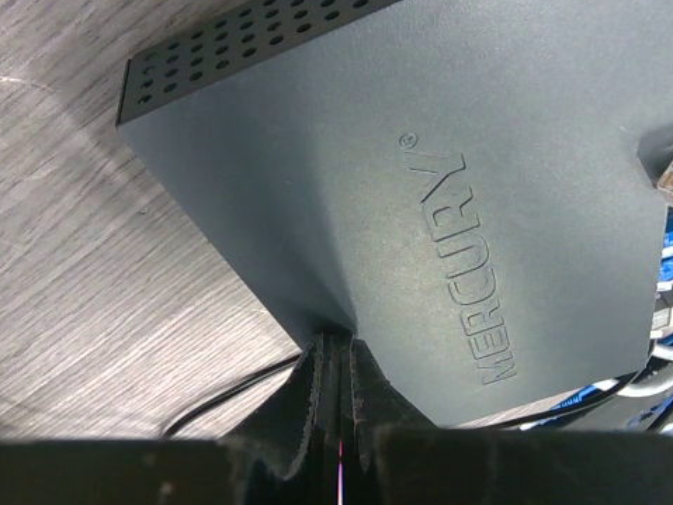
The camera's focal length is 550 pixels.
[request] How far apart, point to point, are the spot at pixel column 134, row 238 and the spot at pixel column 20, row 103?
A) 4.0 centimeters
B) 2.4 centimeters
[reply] A
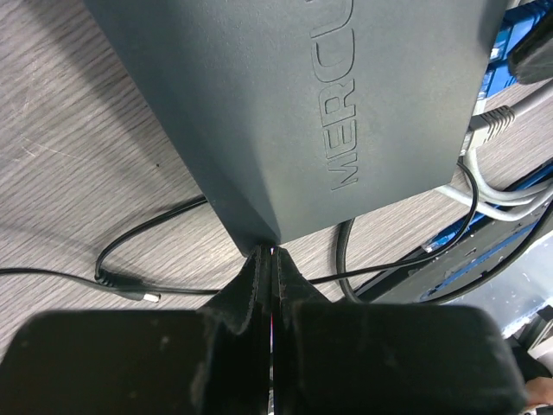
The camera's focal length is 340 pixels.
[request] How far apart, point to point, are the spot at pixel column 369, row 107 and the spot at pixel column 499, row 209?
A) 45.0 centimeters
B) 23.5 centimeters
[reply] B
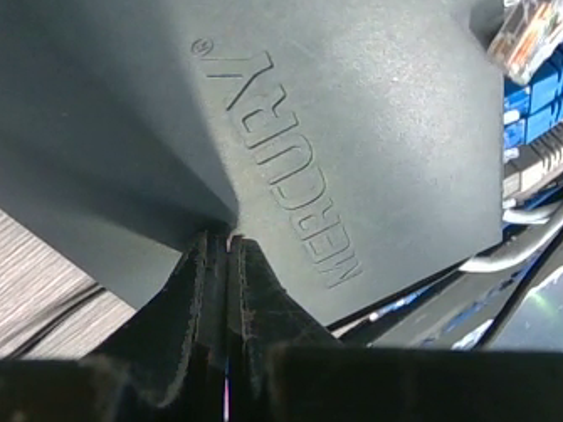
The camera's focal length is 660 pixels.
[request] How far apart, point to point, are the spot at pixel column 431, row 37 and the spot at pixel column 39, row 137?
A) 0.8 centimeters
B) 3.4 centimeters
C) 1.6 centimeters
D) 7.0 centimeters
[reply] D
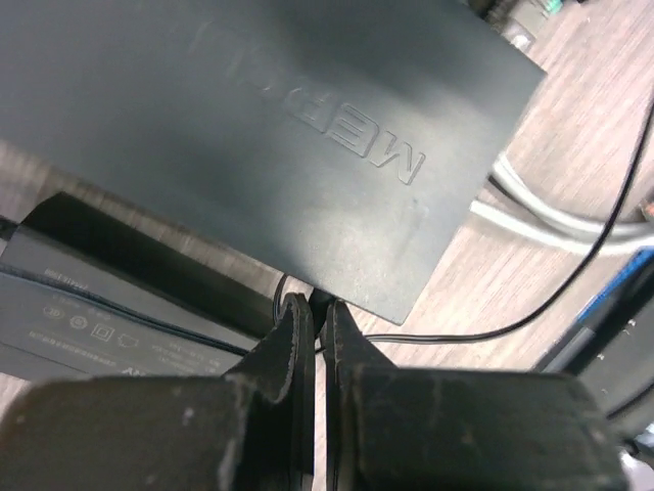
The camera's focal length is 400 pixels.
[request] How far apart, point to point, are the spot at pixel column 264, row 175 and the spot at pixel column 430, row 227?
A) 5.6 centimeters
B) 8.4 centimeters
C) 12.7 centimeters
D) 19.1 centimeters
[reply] A
